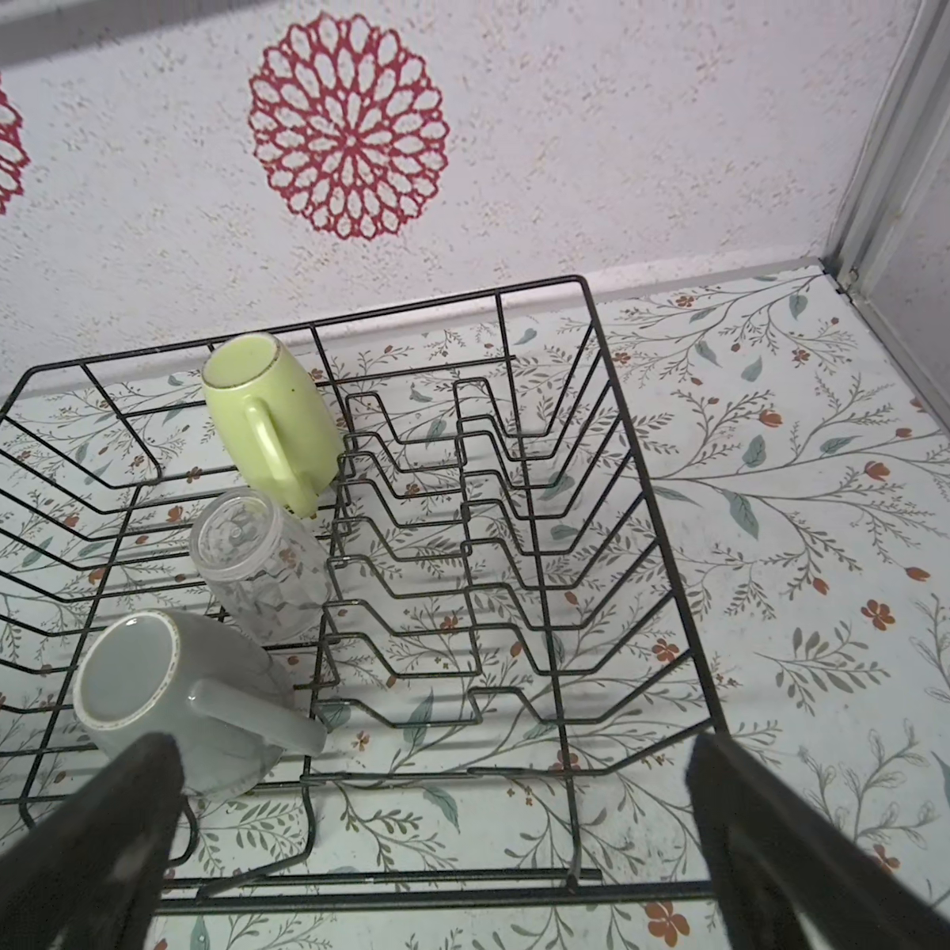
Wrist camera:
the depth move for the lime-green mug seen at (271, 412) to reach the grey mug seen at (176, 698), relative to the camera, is closer
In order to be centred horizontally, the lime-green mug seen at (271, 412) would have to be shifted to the right.
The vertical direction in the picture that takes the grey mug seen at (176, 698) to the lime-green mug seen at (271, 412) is up.
